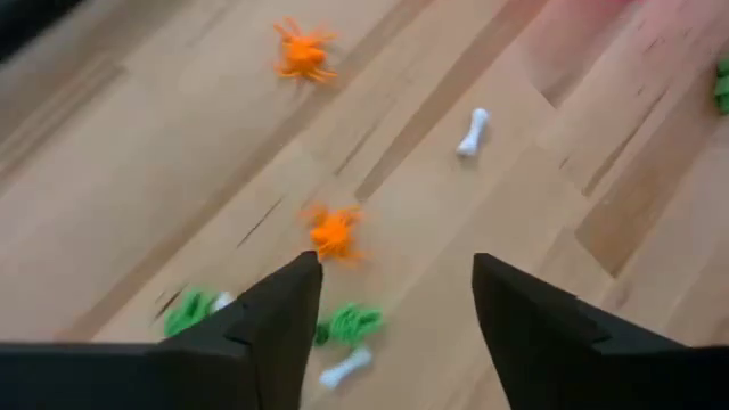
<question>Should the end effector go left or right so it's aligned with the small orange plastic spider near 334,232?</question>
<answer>left</answer>
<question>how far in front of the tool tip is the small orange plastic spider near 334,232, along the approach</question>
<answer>~53 millimeters</answer>
